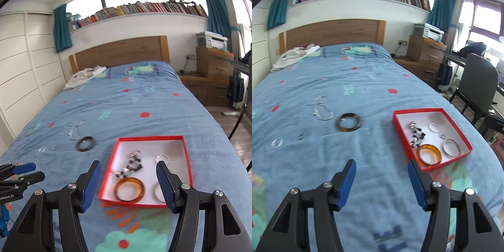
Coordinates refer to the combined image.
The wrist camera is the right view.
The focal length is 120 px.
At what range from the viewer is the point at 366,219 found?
0.177 m

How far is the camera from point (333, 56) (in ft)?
3.379

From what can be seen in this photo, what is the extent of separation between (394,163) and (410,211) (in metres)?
0.119

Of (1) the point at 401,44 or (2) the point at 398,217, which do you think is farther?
(1) the point at 401,44

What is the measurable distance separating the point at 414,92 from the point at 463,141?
33.3 centimetres

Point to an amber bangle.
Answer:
(429,155)

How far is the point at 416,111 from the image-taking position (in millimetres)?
394

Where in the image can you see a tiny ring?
(299, 136)

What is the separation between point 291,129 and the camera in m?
0.310

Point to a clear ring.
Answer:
(276, 143)

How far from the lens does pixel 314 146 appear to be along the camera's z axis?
0.284m

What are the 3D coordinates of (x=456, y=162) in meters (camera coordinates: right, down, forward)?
(0.228, 0.104, 0.283)

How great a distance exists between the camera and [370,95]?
0.487m

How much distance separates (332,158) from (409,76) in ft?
2.371

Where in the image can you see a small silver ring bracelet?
(433, 127)

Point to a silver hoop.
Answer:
[451,148]

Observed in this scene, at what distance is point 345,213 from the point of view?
182 millimetres

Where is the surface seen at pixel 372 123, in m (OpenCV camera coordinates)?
(-0.018, -0.007, 0.361)

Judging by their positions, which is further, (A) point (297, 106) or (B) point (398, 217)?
(A) point (297, 106)

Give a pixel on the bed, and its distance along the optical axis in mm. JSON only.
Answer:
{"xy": [364, 81], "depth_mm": 598}

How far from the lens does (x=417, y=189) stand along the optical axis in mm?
78

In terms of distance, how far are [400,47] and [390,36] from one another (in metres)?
0.261
